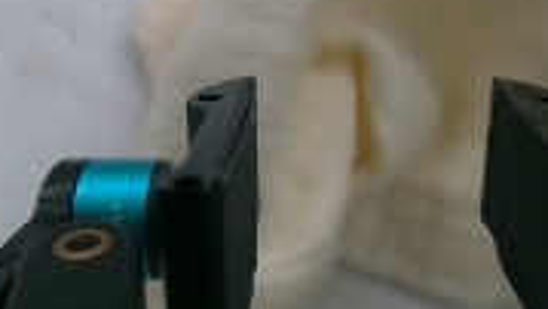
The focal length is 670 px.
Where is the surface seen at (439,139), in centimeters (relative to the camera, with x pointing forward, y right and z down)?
(17.5, 4.4, -0.4)

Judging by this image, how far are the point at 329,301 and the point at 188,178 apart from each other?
9.5 cm

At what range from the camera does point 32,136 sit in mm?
177

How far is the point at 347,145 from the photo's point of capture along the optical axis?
0.168m

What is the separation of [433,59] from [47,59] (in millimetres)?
108

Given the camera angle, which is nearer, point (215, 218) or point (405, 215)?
point (215, 218)

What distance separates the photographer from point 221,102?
97 mm

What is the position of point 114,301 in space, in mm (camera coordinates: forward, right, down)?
(63, -14, 13)

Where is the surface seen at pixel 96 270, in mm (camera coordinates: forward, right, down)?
(68, -17, 11)

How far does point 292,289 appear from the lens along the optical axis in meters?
0.153

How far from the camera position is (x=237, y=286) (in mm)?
84

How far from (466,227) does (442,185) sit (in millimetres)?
12

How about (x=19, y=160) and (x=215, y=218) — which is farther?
(x=19, y=160)

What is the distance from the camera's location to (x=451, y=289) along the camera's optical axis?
6.62 inches

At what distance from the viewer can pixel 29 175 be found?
0.171m

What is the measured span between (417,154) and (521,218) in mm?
85

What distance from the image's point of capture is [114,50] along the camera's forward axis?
7.64 inches

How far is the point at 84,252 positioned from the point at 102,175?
0.049 feet

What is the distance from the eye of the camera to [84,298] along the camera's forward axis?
6.4cm
